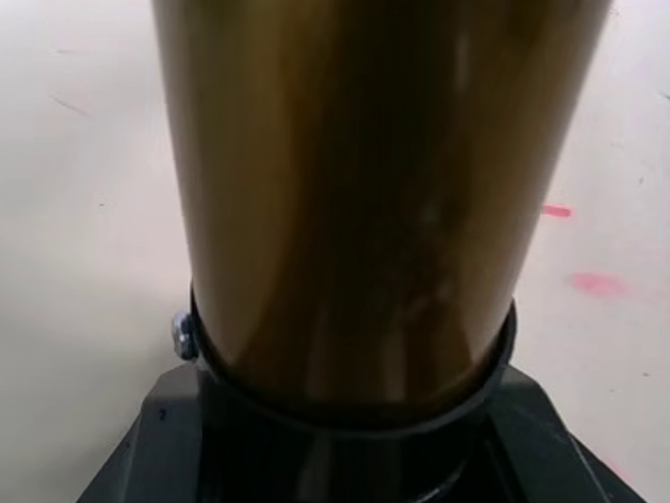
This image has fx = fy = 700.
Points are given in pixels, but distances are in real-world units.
Question: How far from the point at <626, 266> is the point at <338, 391>?
Answer: Somewhere around 8.9 cm.

Question: depth of the point at <338, 391>
Answer: 5.8 cm.

Question: How far is the point at <222, 500> away from the point at <482, 440>?
Answer: It comes to 2.7 cm.

Question: What's the distance from my viewpoint to the point at <626, 266>?
Answer: Estimated at 12.9 cm.

Question: What's the range from the camera to the point at <482, 440>?
Answer: The depth is 7.1 cm.

Question: How far away from the viewer does the point at <303, 384> sit?
Answer: The camera is 5.8 cm from the point at <303, 384>.

Question: What's the as-the-crow-flies distance from the point at <500, 445> to the point at <303, 384>?
Answer: My estimate is 2.4 cm.

